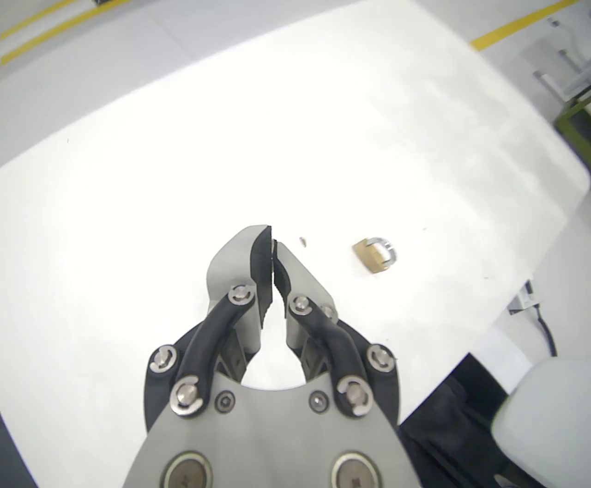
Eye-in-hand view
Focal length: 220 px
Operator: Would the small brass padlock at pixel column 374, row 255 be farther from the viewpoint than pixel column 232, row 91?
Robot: no
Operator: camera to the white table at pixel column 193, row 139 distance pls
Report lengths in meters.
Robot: 0.313 meters
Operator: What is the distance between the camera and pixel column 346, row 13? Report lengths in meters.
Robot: 0.408 meters
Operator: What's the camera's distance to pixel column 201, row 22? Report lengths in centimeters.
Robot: 117.0 centimeters
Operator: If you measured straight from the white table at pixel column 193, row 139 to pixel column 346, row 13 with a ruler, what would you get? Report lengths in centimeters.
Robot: 41.8 centimeters
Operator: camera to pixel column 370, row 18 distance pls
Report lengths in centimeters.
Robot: 41.1 centimeters
